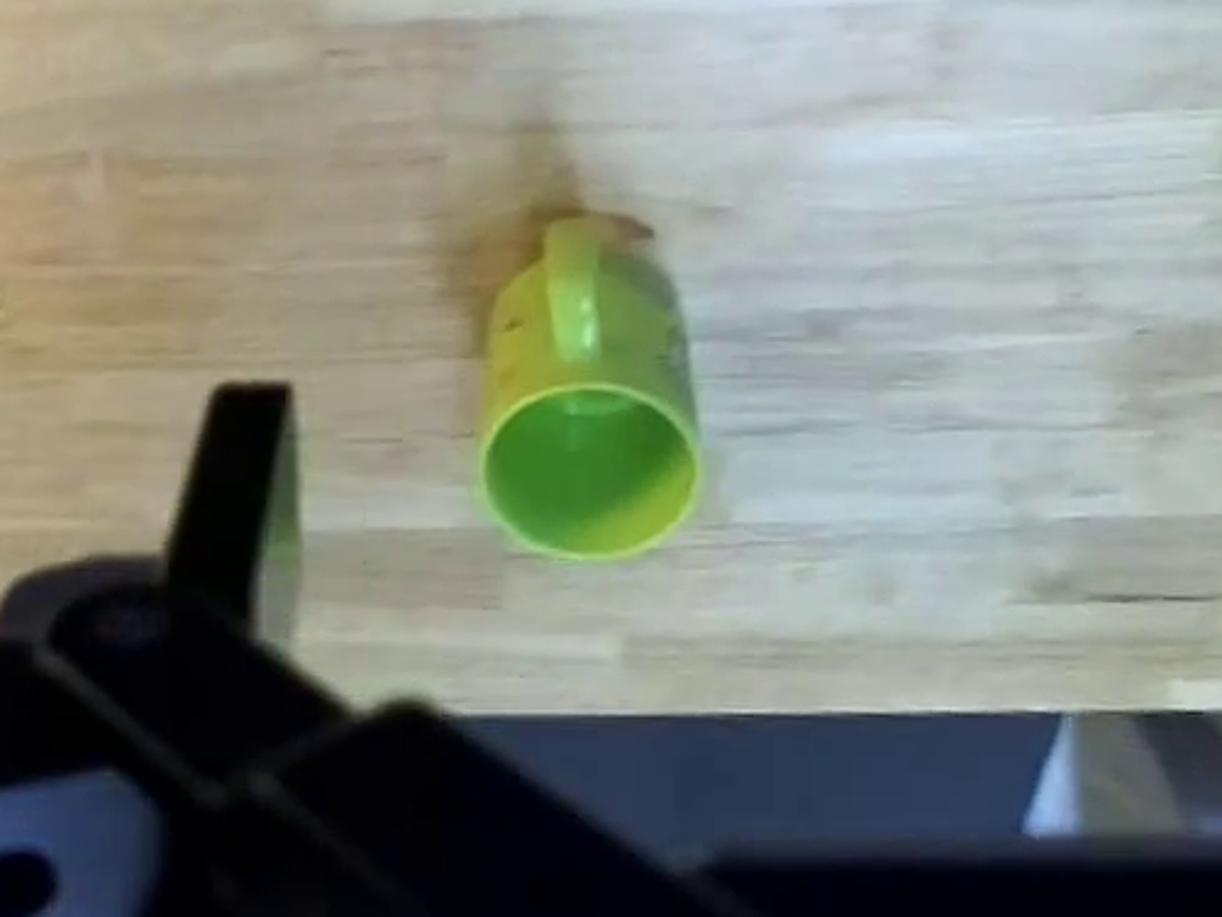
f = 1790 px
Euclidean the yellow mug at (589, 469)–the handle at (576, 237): 3.9 in
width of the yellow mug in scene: 3.0 in
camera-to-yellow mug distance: 28.7 in
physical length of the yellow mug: 5.2 in
